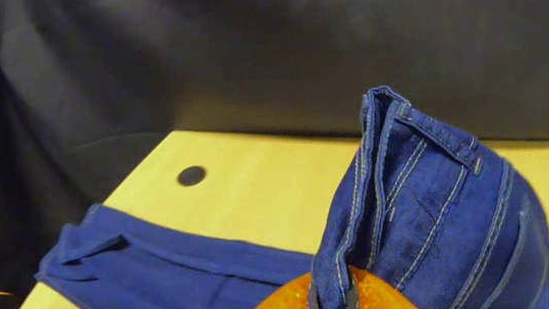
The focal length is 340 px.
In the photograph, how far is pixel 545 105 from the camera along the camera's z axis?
14.94 inches

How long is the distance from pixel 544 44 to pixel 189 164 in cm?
56.7

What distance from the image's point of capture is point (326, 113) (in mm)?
502

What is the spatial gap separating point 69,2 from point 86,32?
7.4 cm

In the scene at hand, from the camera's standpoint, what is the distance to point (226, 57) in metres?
0.478

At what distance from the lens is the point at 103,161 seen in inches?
25.68

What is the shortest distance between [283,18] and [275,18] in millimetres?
12

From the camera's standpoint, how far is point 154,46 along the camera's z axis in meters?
0.487

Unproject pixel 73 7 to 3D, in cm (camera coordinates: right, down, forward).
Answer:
(-37.5, -27.8, 44.5)

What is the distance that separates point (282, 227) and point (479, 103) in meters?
0.352

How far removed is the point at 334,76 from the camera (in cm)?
45.9

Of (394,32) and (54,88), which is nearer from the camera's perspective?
(394,32)

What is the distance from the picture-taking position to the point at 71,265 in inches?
11.98

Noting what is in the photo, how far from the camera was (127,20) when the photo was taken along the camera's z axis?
1.519 ft

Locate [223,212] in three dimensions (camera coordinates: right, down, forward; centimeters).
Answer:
(-6.2, 7.8, 38.1)

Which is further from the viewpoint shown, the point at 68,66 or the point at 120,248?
the point at 68,66

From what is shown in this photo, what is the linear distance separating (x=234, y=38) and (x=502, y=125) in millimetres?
449

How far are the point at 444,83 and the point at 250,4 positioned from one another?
1.013 feet

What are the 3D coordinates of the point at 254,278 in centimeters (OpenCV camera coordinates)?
(-2.3, 13.1, 28.3)

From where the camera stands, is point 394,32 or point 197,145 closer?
point 394,32

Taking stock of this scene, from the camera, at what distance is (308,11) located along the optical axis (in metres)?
0.404
